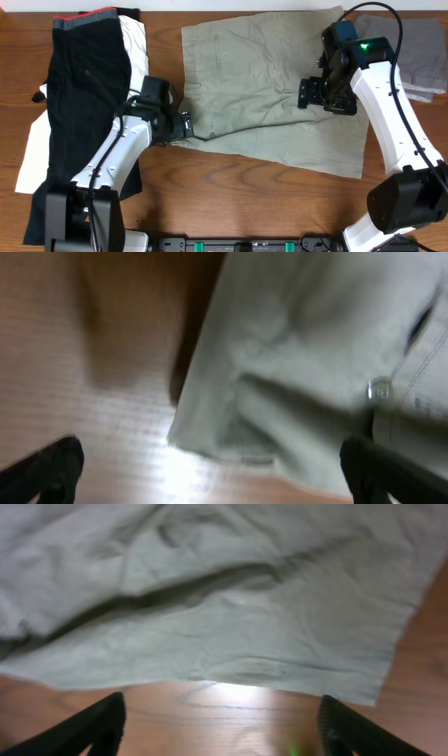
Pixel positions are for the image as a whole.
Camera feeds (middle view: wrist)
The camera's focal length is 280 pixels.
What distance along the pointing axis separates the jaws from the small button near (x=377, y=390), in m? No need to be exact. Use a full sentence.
The fingertips would draw level with the small button near (x=377, y=390) after a forward move of 0.06 m.
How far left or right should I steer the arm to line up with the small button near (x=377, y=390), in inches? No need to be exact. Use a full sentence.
Seen from the wrist camera, the small button near (x=377, y=390) is offset from the fingertips by 4 in right.
